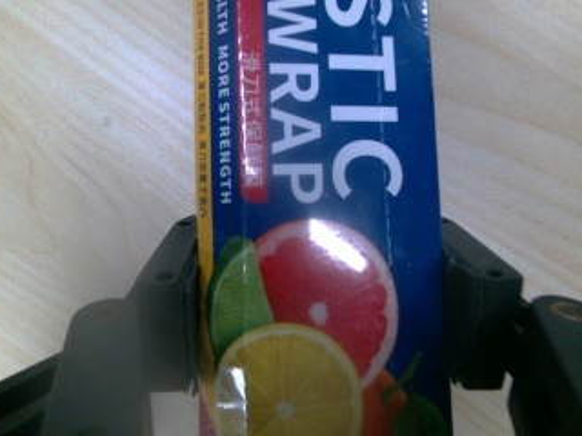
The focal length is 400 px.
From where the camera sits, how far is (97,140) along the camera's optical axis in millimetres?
131

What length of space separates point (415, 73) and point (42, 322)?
13.3 centimetres

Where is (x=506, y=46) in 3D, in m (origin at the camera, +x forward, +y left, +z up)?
(0.134, -0.072, 0.057)

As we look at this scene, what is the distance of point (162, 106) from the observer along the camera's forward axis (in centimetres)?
13.1

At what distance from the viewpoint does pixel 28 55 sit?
132mm

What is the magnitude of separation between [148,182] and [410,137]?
92 mm

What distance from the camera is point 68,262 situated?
0.421 ft

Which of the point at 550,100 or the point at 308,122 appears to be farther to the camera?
the point at 550,100

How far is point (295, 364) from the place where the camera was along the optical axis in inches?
2.51

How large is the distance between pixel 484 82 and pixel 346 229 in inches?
3.88

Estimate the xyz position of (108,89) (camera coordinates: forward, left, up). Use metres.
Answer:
(0.132, 0.062, 0.044)

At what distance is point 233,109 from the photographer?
6.4 cm

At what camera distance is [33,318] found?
0.127 m

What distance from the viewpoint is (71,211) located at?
12.9 centimetres

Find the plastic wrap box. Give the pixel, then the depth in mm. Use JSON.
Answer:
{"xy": [324, 227], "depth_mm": 65}

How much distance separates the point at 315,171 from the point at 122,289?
0.301 feet

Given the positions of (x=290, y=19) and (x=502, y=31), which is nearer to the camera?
(x=290, y=19)
